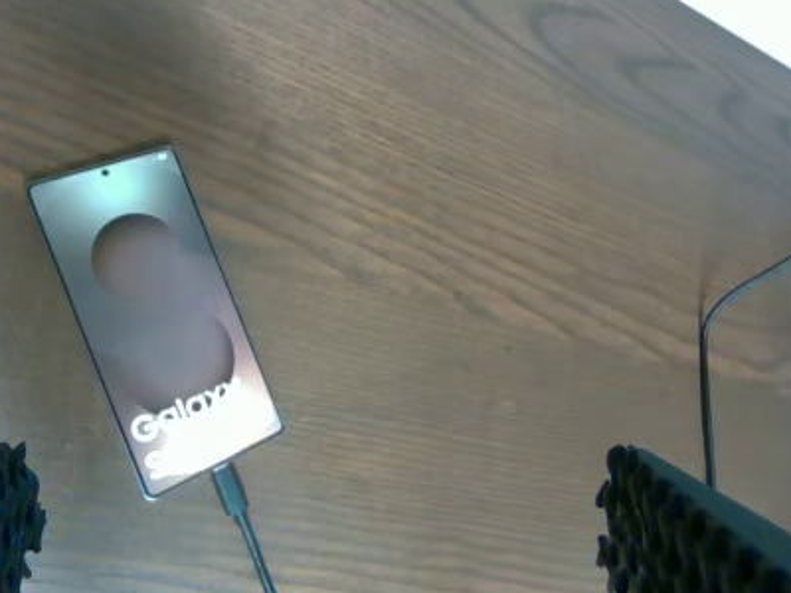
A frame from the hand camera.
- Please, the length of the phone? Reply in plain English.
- Around 161mm long.
